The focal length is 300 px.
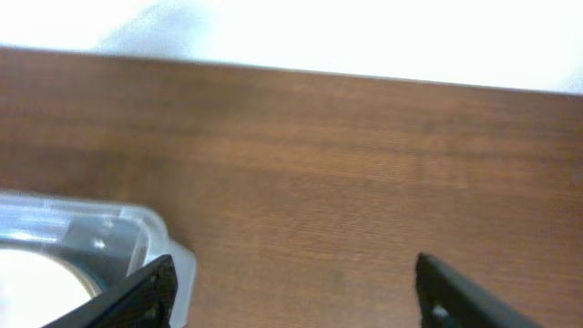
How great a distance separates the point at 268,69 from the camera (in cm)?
40.9

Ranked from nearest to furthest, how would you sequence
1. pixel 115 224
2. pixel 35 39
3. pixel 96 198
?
pixel 115 224 < pixel 96 198 < pixel 35 39

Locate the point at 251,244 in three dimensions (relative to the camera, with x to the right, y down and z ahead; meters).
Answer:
(-0.040, 0.089, 0.323)

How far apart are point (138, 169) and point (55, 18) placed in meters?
0.236

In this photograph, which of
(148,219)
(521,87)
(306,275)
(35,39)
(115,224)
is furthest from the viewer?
(35,39)

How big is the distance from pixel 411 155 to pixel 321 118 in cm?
11.9

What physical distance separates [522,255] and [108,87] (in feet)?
1.788

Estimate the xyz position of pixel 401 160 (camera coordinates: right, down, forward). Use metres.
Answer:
(0.135, -0.003, 0.356)

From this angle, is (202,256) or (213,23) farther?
(213,23)

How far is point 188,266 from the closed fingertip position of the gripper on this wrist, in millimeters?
222

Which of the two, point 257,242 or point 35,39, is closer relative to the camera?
point 257,242

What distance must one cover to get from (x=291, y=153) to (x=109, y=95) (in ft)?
0.857

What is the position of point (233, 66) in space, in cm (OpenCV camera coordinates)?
(-7.7, -13.4, 41.2)

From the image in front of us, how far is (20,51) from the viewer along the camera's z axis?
1.410 feet

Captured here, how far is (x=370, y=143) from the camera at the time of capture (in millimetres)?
365

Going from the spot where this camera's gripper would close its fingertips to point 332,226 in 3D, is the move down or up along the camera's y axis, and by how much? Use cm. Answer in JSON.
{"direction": "down", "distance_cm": 3.5}

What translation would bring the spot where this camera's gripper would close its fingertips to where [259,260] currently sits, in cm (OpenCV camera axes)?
(-3.2, 6.9, 22.2)

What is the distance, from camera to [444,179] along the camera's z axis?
0.346 metres

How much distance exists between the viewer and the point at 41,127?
0.382 meters

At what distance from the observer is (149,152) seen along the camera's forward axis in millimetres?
365

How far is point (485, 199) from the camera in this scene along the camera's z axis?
13.24 inches

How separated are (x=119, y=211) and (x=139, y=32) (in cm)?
29.1

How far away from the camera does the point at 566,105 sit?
380 mm

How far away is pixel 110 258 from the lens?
0.307 meters

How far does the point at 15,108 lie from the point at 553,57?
0.679m

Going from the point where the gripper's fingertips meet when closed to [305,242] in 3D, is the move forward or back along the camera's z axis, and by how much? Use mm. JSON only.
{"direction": "forward", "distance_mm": 228}
